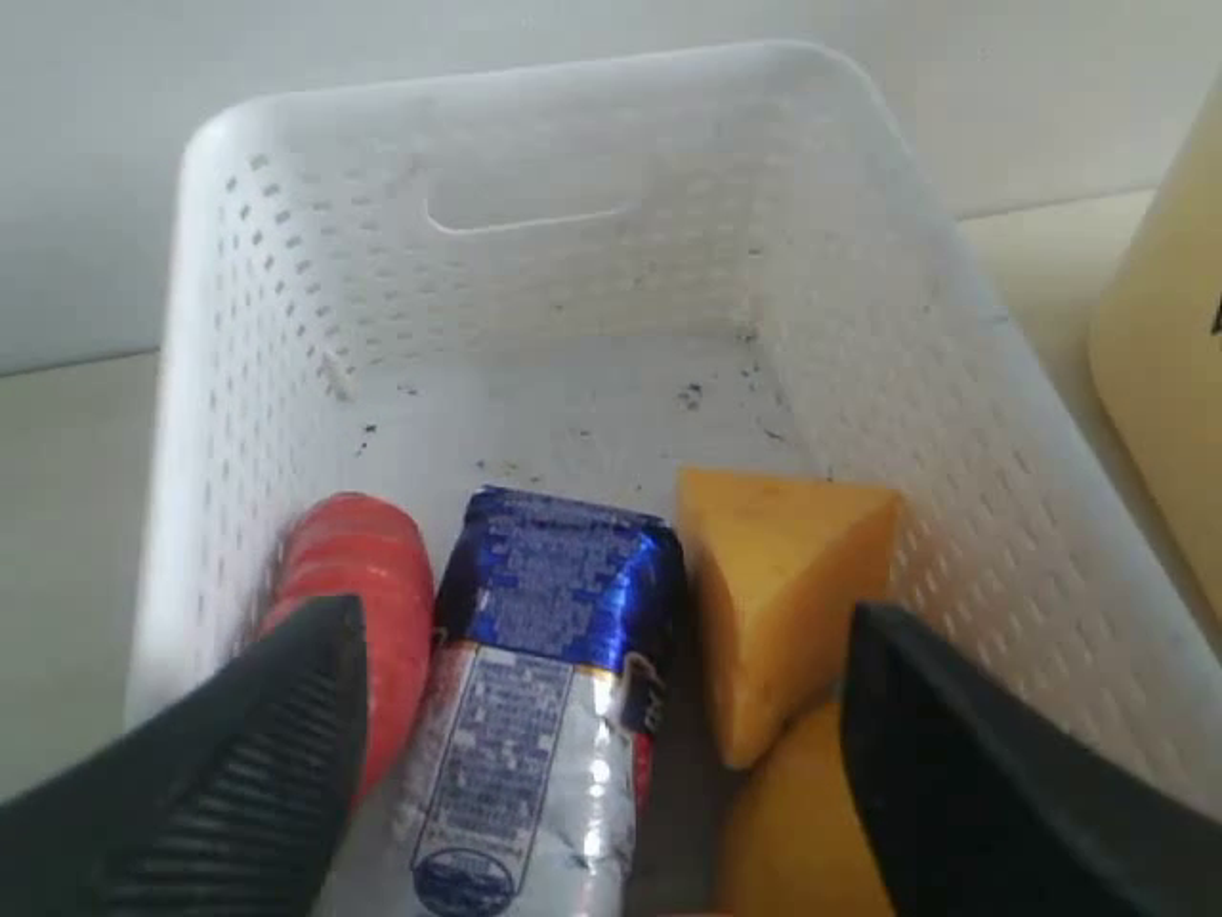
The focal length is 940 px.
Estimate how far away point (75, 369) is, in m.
0.266
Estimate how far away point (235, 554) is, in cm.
16.8
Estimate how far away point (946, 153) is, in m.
0.284
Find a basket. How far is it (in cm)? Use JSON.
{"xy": [575, 277], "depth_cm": 25.3}
